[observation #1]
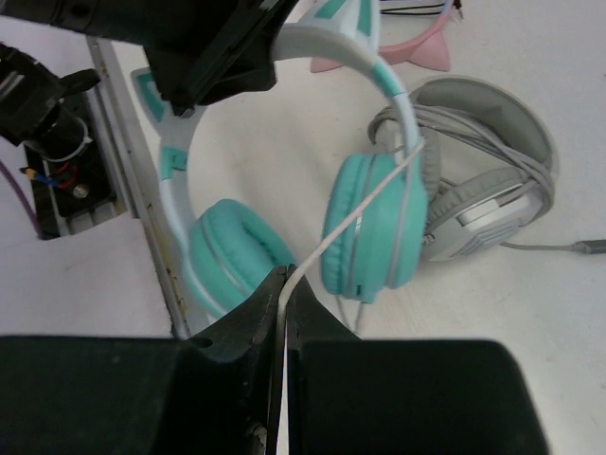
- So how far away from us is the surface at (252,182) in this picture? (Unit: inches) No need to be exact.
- 17 inches
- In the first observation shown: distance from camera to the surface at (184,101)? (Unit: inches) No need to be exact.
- 8 inches
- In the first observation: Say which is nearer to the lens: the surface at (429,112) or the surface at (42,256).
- The surface at (429,112)
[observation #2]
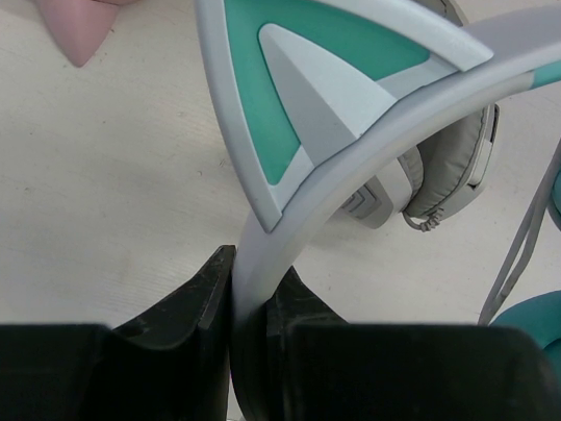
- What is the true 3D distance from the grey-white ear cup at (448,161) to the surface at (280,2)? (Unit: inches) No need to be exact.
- 9 inches
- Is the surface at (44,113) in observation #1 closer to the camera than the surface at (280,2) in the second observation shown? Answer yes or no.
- No
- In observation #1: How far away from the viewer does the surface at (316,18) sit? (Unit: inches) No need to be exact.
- 9 inches
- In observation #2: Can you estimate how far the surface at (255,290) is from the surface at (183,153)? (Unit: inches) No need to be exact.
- 10 inches
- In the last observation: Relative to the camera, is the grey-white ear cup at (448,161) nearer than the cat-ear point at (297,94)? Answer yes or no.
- No
